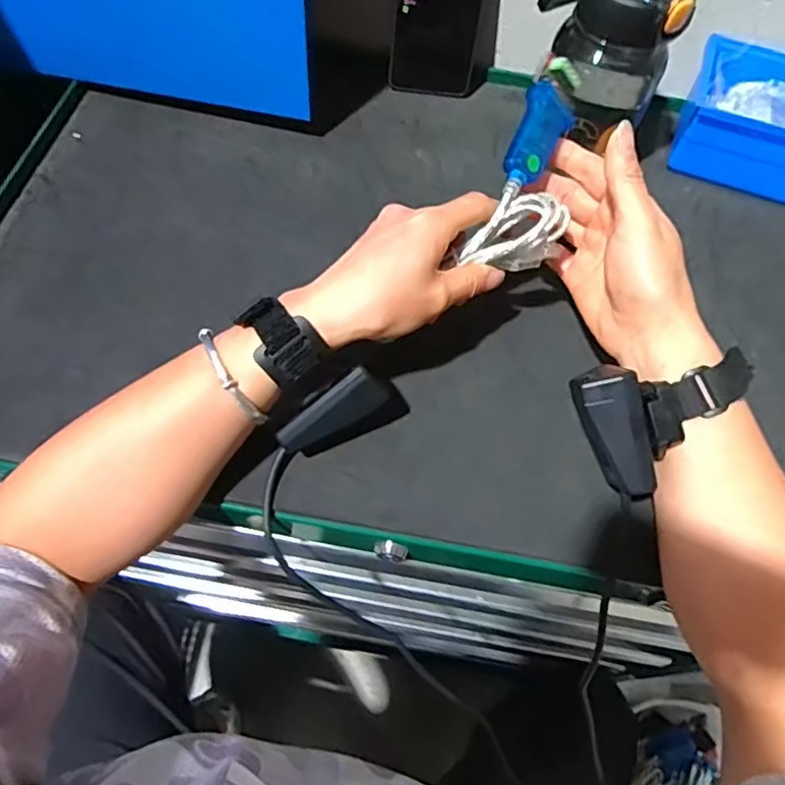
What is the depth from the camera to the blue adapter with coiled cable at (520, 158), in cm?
37.6
